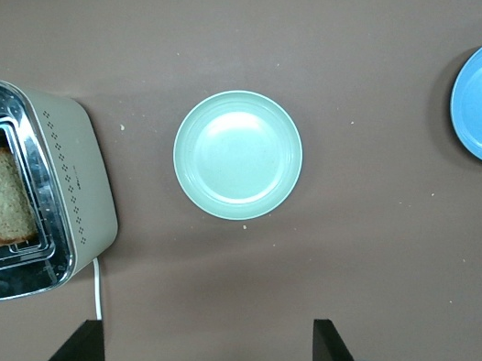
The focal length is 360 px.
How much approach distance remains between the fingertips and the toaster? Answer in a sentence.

The toaster lies ahead of the gripper tips, along the gripper axis, by 9.8 in.

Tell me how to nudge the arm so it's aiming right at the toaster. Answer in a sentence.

To aim the arm at the toaster, jog it 8.1 in to the left and 4.5 in up.

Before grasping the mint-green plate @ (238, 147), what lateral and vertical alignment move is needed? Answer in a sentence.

The planar move that aligns the end effector with the mint-green plate is 0.8 in to the right and 3.9 in up.

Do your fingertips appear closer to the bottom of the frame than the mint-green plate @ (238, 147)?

Yes.

